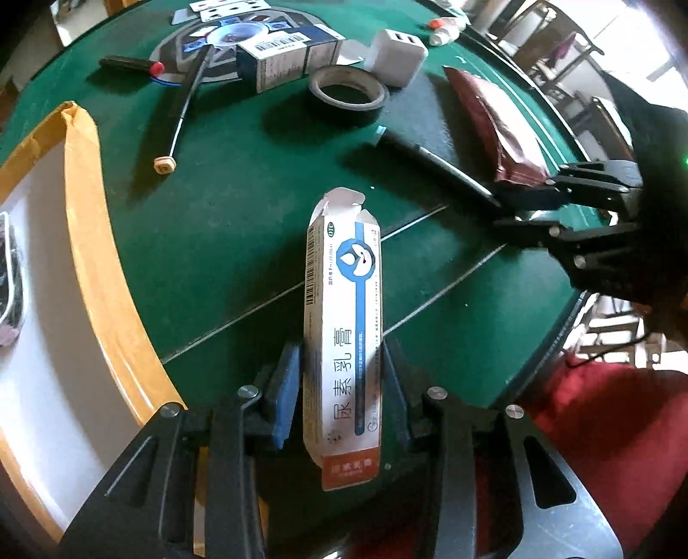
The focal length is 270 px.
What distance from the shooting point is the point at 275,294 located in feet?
0.414

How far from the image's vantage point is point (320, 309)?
10.5 cm

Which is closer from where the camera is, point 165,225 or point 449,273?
point 165,225

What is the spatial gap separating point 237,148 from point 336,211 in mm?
81

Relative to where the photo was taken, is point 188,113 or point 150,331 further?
point 188,113

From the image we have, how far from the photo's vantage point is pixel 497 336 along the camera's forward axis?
0.479 feet

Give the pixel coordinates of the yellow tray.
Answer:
(82, 207)

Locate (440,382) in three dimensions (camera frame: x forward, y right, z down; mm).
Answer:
(133, 56, 57)

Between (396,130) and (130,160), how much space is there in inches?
7.35

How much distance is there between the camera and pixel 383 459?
118mm

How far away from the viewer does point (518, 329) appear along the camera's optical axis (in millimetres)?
151

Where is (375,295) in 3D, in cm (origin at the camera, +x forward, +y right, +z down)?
(11.6, 1.5, 0.7)

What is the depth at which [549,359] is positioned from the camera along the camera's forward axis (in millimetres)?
150

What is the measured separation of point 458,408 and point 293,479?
0.316 ft

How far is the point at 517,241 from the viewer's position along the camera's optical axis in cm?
13.9

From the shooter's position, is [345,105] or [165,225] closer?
[165,225]

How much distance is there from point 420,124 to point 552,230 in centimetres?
12.3

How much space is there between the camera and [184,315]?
4.52 inches

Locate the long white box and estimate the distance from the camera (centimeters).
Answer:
[342,327], 10.6 centimeters
